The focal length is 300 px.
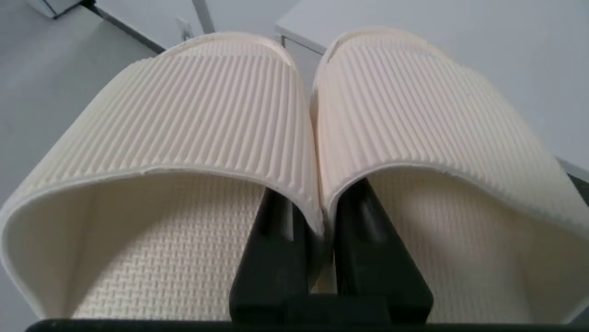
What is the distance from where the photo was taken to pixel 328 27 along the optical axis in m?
0.361

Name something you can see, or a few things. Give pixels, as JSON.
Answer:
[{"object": "slippers", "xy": [230, 138]}]
